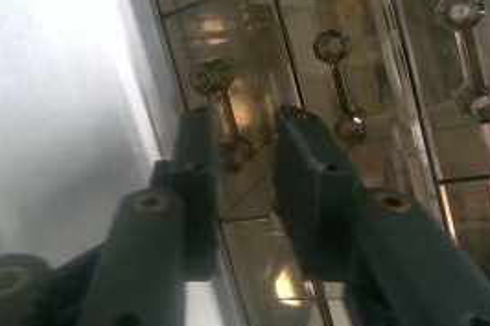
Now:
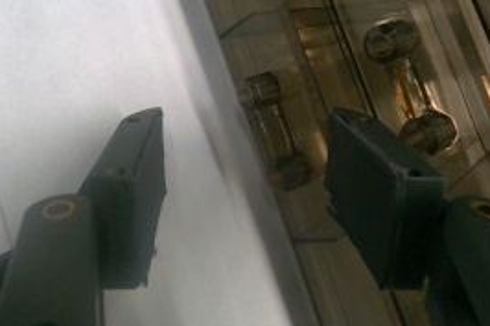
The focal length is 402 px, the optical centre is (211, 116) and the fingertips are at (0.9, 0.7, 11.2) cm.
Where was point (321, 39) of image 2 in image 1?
[261, 29]
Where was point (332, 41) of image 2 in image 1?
[271, 33]
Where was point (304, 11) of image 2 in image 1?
[249, 5]
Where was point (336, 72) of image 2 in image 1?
[272, 60]
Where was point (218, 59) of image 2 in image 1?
[154, 35]
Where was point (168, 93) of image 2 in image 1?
[116, 65]
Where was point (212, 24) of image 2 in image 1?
[152, 0]
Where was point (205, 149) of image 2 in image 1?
[147, 128]
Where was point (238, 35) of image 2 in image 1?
[184, 18]
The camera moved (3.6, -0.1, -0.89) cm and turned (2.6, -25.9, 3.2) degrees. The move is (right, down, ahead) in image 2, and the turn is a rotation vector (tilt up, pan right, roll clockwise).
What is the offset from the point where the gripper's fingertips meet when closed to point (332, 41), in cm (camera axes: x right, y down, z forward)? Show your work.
In image 1: (271, 33)
Lens distortion: small
With the camera's turn undone = (271, 33) rotated by (-2.6, 25.9, -3.2) degrees = (479, 28)
Parallax in x = 479 − 332 = 147 px
Pixels from centre = 479 − 211 = 268 px
Depth = (focal length × move right − pixels from centre × move ahead) / parallax = (402 × 3.6 − 268 × (-0.89)) / 147 = (1447.2 − (-238.52)) / 147 = 1685.72 / 147 = 11.5 cm
Right of the camera = (x − centre x) × depth / focal length = (332 − 211) × 11.5 / 402 = 3.5 cm
Down from the camera = (y − centre y) × depth / focal length = (41 − 116) × 11.5 / 402 = -2.1 cm
Offset = (right, down, depth) − fingertips = (3.5, -2.1, 11.5) − (0.9, 0.7, 11.2) = (2.6, -2.8, 0.3) cm
Is that point where the fingertips would close? no
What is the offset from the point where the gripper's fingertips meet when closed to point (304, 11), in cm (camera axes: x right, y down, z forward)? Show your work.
In image 1: (249, 5)
Lens distortion: small
With the camera's turn undone = (249, 5) rotated by (-2.6, 25.9, -3.2) degrees = (446, 1)
Parallax in x = 446 − 304 = 142 px
Pixels from centre = 446 − 211 = 235 px
Depth = (focal length × move right − pixels from centre × move ahead) / parallax = (402 × 3.6 − 235 × (-0.89)) / 142 = (1447.2 − (-209.15)) / 142 = 1656.35 / 142 = 11.7 cm
Right of the camera = (x − centre x) × depth / focal length = (304 − 211) × 11.7 / 402 = 2.7 cm
Down from the camera = (y − centre y) × depth / focal length = (11 − 116) × 11.7 / 402 = -3.1 cm
Offset = (right, down, depth) − fingertips = (2.7, -3.1, 11.7) − (0.9, 0.7, 11.2) = (1.8, -3.8, 0.5) cm
Is that point where the fingertips would close? no
